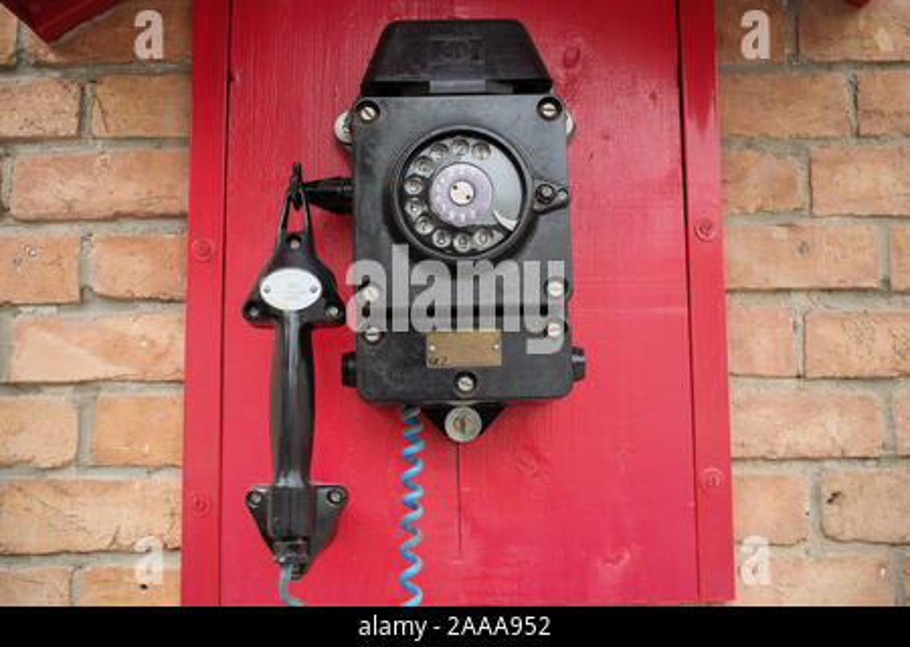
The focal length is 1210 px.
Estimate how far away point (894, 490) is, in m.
0.973
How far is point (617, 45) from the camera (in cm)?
95.7
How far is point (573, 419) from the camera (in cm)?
93.7
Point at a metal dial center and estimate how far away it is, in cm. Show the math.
Pixel: (462, 195)
Edges: (433, 209), (488, 178)
Size in pixels = √((488 - 433)² + (209 - 178)²) = 63 px
Actual size ≈ 4.4 cm
Distance = focal length · actual size / size in pixels = 1210 · 4.4 / 63 = 84.5 cm
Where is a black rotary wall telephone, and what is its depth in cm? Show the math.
Pixel: (445, 215)
Edges: (284, 583), (514, 21)
Size in pixels = √((514 - 284)² + (583 - 21)²) = 607 px
Actual size ≈ 43.3 cm
Distance = focal length · actual size / size in pixels = 1210 · 43.3 / 607 = 86.3 cm
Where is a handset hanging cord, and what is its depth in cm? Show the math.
Pixel: (411, 502)
Edges: (411, 407), (411, 605)
Size in pixels = 605 - 407 = 198 px
Actual size ≈ 14.8 cm
Distance = focal length · actual size / size in pixels = 1210 · 14.8 / 198 = 90.4 cm
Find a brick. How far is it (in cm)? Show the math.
Pixel: (100, 185)
Edges: (13, 191), (187, 180)
Size in pixels = √((187 - 13)² + (191 - 180)²) = 174 px
Actual size ≈ 14.3 cm
Distance = focal length · actual size / size in pixels = 1210 · 14.3 / 174 = 99.4 cm
